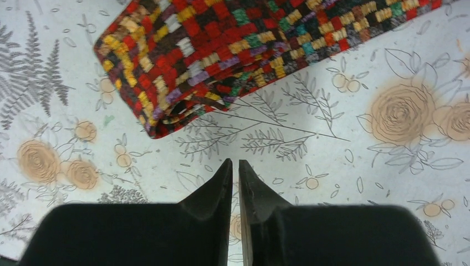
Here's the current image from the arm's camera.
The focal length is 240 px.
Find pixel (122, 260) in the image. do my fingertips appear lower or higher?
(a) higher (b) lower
a
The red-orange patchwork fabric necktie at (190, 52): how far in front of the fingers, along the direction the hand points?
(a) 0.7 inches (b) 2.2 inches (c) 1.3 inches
a
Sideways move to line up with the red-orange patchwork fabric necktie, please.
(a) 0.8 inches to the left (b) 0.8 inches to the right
a
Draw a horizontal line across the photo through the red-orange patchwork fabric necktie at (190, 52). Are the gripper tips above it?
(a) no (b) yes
a
